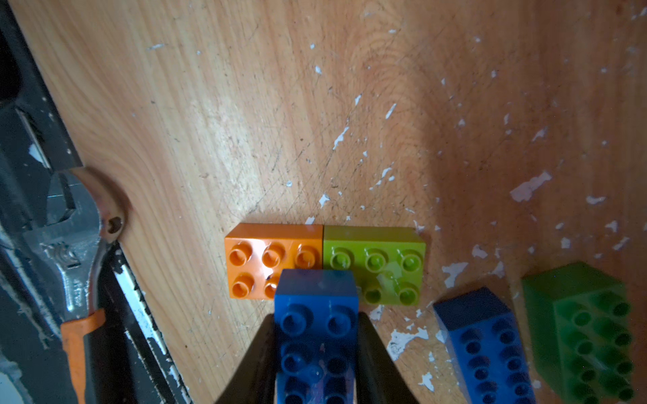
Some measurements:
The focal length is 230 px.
Were this image turned on its side counterclockwise, would the orange brick at pixel (264,248) be shown below or above the blue lego brick at pixel (477,322)?
[A] above
[B] below
B
To reach the orange brick at pixel (264,248) starting at the lime brick at pixel (382,253), which would be the wrong way to move in the image, right or left?
[A] right
[B] left
A
Measuring x from the photo's centre, increasing to the left, is the blue lego brick at pixel (477,322)'s horizontal error negative or positive?
[A] negative
[B] positive
A
